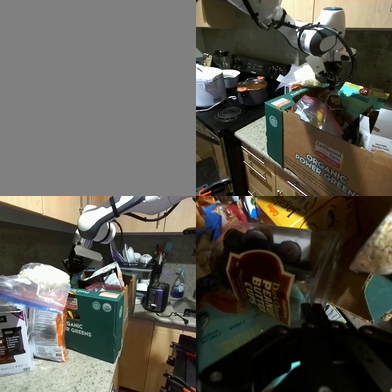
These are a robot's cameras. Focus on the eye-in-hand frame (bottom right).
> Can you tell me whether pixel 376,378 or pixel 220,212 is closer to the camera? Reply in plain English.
The closer one is pixel 376,378.
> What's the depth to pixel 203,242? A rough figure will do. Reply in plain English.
28 centimeters.
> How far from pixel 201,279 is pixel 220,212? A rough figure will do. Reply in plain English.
Roughly 12 centimeters in a straight line.
